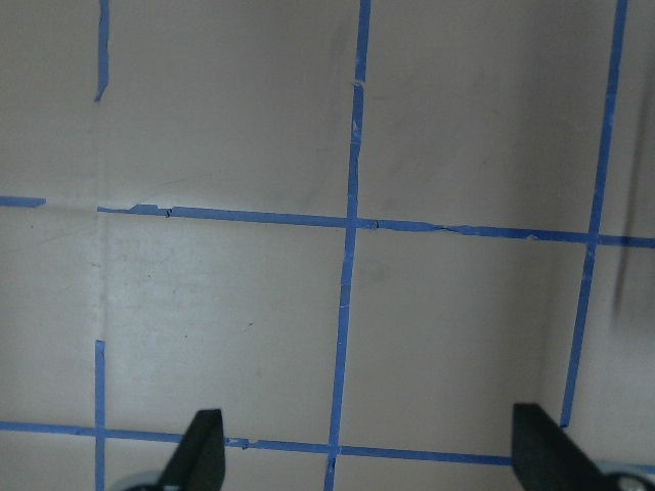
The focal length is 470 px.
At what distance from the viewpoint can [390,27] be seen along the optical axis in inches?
17.17

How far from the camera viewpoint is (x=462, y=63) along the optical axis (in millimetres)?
440

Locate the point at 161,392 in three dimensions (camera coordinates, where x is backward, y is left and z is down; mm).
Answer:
(-487, 178, 155)

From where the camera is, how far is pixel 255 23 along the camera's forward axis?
0.437 m

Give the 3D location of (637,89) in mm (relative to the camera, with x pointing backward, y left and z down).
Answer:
(-441, -285, -144)

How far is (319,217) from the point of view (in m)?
0.461

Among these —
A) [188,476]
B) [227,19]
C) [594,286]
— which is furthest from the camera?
[594,286]

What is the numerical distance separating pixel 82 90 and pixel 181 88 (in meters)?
0.095

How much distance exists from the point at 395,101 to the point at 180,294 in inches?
11.09

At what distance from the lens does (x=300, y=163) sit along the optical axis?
0.454m

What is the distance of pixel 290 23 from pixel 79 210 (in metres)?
0.271

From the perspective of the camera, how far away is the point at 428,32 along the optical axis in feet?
1.432

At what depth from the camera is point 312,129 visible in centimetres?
45.0

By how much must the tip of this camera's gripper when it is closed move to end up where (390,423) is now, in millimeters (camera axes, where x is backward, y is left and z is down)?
(-330, -48, 128)

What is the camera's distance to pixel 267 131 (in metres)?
0.450

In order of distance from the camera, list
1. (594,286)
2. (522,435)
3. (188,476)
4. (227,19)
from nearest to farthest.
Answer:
(188,476) → (522,435) → (227,19) → (594,286)

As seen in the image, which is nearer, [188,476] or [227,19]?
[188,476]

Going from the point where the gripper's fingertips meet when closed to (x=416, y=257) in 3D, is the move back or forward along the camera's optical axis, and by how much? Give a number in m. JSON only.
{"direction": "forward", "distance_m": 0.306}

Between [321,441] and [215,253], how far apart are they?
225 mm

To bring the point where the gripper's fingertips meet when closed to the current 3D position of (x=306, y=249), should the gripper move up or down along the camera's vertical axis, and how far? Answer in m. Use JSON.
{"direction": "up", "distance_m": 0.053}

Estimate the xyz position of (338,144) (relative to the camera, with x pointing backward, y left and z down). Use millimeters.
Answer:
(-451, -4, -93)

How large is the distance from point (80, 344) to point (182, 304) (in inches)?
4.52

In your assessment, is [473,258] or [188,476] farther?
[473,258]

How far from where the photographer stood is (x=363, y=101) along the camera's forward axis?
0.446m

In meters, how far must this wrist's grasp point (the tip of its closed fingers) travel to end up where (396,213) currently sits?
0.317

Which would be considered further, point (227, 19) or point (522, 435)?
point (227, 19)

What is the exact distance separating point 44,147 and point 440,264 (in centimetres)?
40.0
